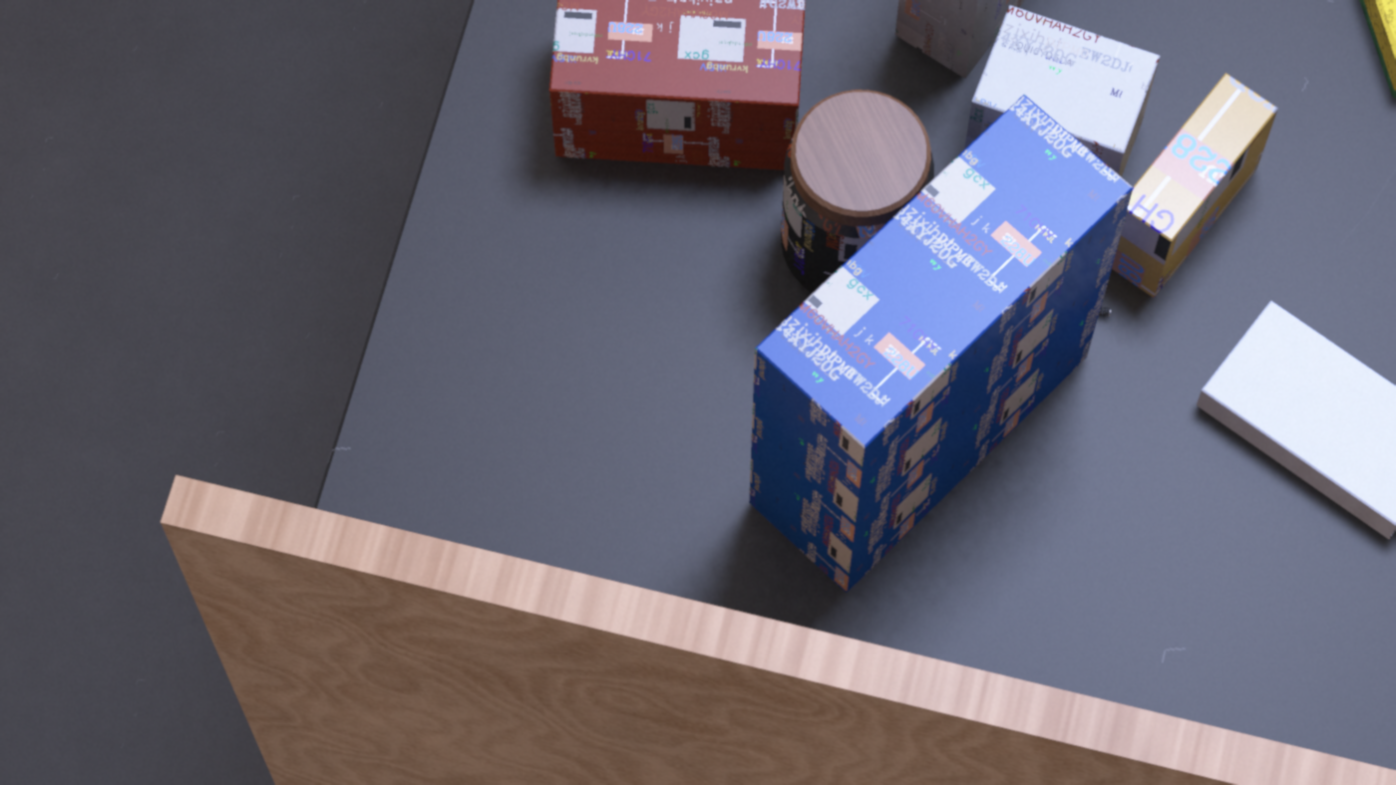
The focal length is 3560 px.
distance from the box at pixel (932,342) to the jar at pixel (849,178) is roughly 0.15 metres
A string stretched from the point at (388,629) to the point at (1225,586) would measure 0.40 metres.
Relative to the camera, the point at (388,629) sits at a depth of 1.43 metres.
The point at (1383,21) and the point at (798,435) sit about 0.39 metres from each other.
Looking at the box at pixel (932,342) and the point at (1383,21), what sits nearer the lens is the box at pixel (932,342).
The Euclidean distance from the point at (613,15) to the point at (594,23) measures 0.01 metres.
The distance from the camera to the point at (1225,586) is 1.61 metres.
